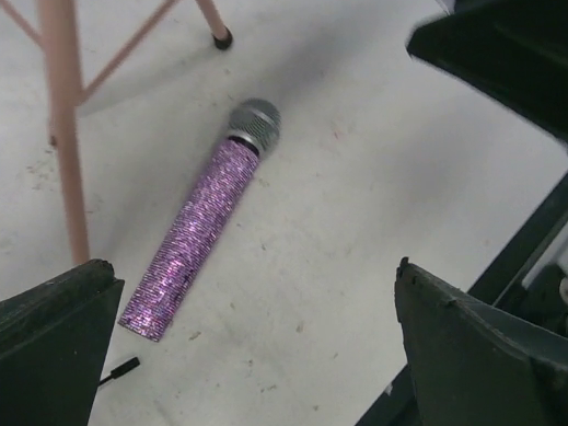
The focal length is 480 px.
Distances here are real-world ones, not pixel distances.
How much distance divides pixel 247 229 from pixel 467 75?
28.2 centimetres

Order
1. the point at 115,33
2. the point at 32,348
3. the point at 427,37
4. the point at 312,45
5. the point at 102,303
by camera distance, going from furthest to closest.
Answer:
the point at 312,45
the point at 115,33
the point at 427,37
the point at 102,303
the point at 32,348

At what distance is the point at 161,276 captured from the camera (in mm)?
375

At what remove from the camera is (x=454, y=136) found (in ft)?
1.860

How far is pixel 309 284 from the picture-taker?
0.452 meters

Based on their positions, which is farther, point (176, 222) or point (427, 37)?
point (176, 222)

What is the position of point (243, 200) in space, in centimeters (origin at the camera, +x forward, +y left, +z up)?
(45.4, 3.9, 1.2)

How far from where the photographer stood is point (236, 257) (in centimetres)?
43.6

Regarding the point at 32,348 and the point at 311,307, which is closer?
the point at 32,348

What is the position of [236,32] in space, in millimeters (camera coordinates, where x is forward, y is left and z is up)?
(506, 51, 193)

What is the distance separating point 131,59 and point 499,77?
36.7cm

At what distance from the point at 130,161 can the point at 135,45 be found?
0.111 metres

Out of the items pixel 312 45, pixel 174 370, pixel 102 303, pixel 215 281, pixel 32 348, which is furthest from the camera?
pixel 312 45

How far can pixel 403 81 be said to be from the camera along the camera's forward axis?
56.4cm

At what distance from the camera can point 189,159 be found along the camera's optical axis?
44.8 centimetres

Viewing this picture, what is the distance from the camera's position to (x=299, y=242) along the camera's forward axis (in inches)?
18.16

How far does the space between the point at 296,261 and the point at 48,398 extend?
35.9cm

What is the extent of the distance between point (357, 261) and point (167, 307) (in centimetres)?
19.6

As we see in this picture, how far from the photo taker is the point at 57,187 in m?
0.401

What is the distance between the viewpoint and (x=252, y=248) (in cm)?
44.4

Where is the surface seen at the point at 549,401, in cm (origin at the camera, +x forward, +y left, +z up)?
(6.6, -3.7, -2.6)

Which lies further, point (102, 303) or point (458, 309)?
point (102, 303)

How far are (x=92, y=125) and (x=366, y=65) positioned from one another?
1.021ft
